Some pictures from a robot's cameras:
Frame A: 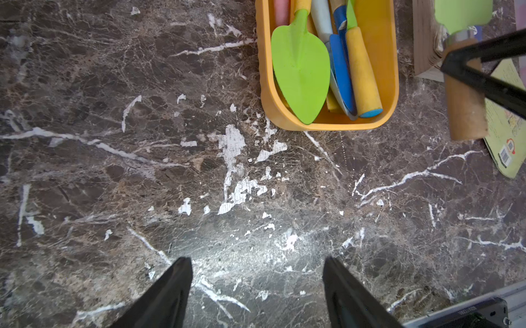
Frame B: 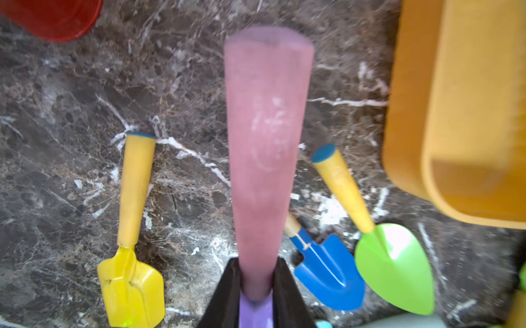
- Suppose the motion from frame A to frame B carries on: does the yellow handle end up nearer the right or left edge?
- left
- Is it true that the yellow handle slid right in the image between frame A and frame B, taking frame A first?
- no
